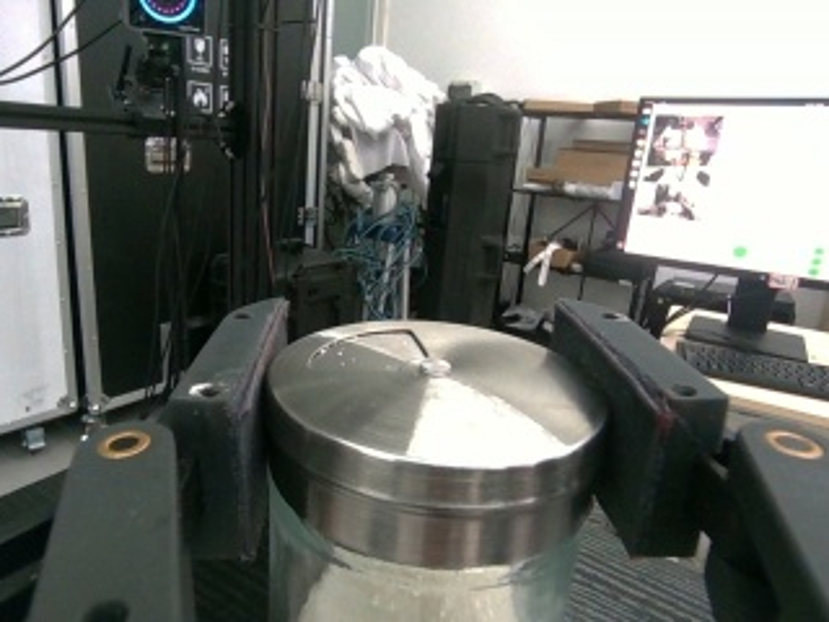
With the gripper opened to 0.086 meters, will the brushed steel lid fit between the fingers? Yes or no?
Yes

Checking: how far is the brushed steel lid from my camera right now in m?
~0.074 meters

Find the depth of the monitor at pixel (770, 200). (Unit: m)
~1.118 meters

